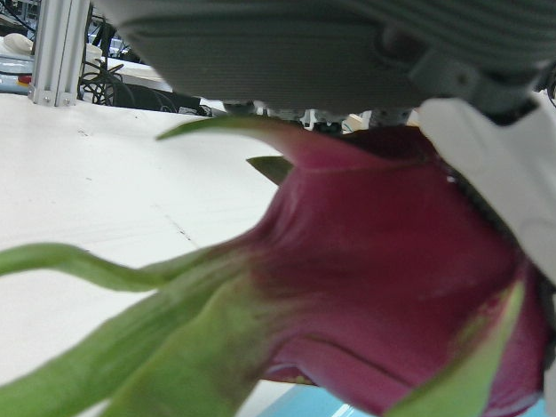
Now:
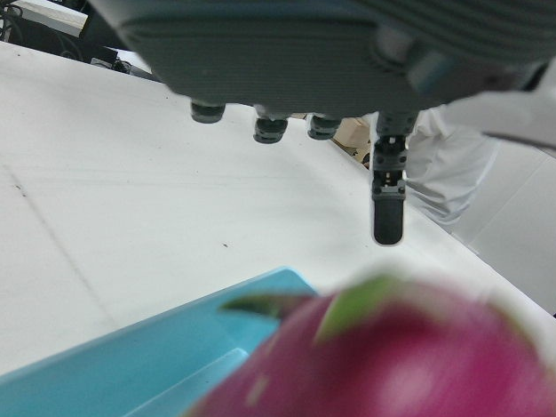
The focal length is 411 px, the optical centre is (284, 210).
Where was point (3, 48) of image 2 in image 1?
[124, 113]
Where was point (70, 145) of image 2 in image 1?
[202, 190]
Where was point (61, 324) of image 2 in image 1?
hidden
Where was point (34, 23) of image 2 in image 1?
[134, 86]
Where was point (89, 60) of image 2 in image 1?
[178, 110]
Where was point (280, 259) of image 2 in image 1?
hidden
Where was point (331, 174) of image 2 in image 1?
hidden
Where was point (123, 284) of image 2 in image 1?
hidden
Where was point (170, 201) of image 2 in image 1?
hidden
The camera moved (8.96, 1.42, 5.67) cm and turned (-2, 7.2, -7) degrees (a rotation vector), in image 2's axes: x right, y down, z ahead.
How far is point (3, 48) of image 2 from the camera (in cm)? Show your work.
Same point in image 1: (124, 113)
Lens distortion: small
Without the rotation = (124, 113) rotated by (2, -7.2, 7) degrees = (74, 68)
Parallax in x = 74 − 3 = 71 px
Pixels from centre = 74 − 284 = -210 px
Depth = (focal length × move right − pixels from centre × move ahead) / parallax = (411 × 8.96 − (-210) × 5.67) / 71 = (3682.56 − (-1190.7)) / 71 = 4873.26 / 71 = 68.6 cm
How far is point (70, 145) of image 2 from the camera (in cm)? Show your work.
Same point in image 1: (202, 190)
Lens distortion: small
Without the rotation = (202, 190) rotated by (2, -7.2, 7) degrees = (151, 161)
Parallax in x = 151 − 70 = 81 px
Pixels from centre = 151 − 284 = -133 px
Depth = (focal length × move right − pixels from centre × move ahead) / parallax = (411 × 8.96 − (-133) × 5.67) / 81 = (3682.56 − (-754.11)) / 81 = 4436.67 / 81 = 54.8 cm
